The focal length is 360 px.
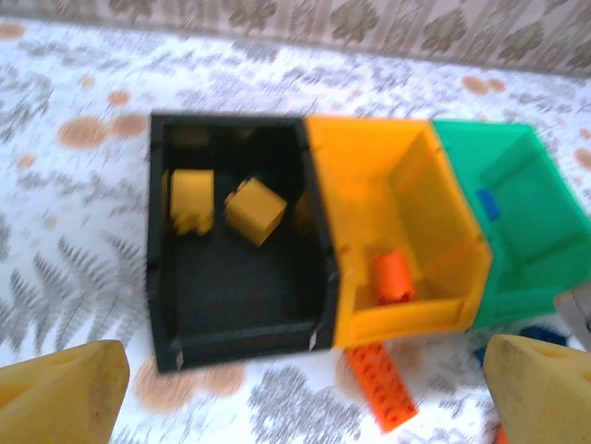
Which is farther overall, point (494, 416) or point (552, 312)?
point (552, 312)

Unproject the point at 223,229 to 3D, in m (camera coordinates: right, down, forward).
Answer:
(-0.066, 0.006, 0.316)

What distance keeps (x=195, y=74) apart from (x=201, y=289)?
25.2 centimetres

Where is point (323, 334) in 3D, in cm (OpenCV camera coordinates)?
(1.7, 7.8, 25.1)

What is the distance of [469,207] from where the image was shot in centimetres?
28.8

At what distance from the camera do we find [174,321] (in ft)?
0.823

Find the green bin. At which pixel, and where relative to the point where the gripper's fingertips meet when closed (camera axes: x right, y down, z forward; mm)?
[545,232], offset (236, -25, 250)

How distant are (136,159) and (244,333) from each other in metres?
0.200

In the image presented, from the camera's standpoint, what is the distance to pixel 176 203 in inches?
11.14

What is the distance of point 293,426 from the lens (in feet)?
0.843

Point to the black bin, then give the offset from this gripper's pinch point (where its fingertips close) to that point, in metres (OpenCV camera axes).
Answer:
(235, 342), offset (-0.043, 0.045, 0.144)

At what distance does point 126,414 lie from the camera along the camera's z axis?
0.783 feet

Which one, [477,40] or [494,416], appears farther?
[477,40]

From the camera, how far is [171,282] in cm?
25.7

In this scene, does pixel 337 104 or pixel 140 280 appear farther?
pixel 337 104

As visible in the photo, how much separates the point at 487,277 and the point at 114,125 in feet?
1.175

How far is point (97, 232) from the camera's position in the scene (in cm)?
29.3

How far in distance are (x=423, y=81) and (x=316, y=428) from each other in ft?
1.446

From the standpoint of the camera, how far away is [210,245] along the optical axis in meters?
0.306
